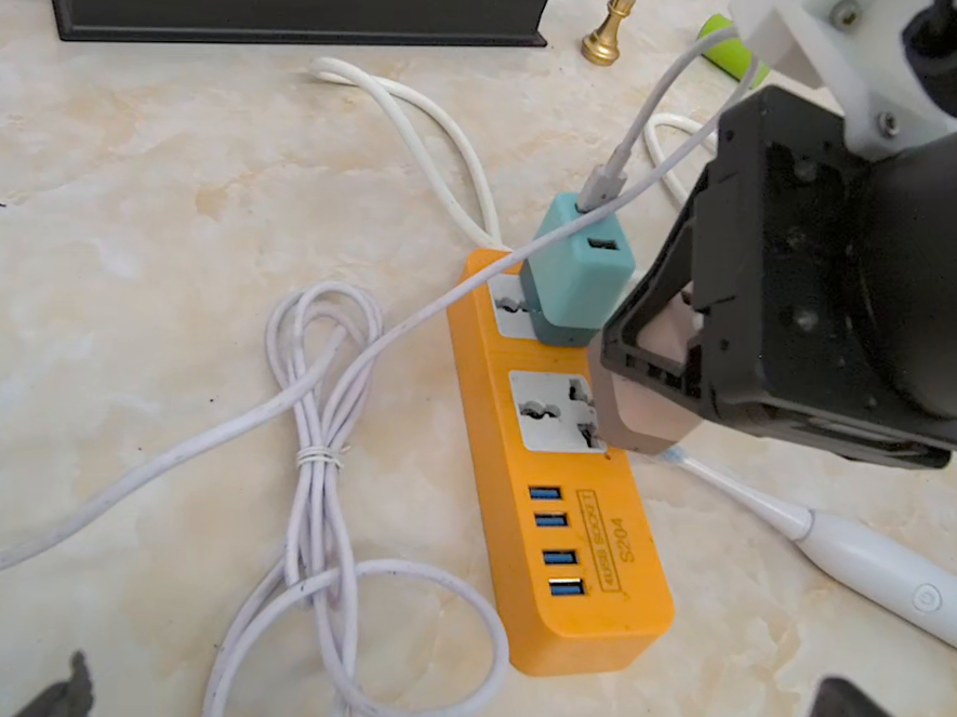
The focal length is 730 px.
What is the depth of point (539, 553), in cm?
23.2
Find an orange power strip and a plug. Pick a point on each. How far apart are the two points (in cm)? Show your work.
Orange power strip: pixel (582, 592), depth ≈ 22.9 cm
Plug: pixel (574, 277), depth ≈ 26.5 cm
Offset across the image ≈ 9.4 cm
Depth offset = 26.5 − 22.9 = 3.6 cm
Distance = √(offset across the image² + depth offset²) = √(9.4² + 3.6²) = 10.1 cm
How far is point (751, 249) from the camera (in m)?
0.15
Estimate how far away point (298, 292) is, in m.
0.31
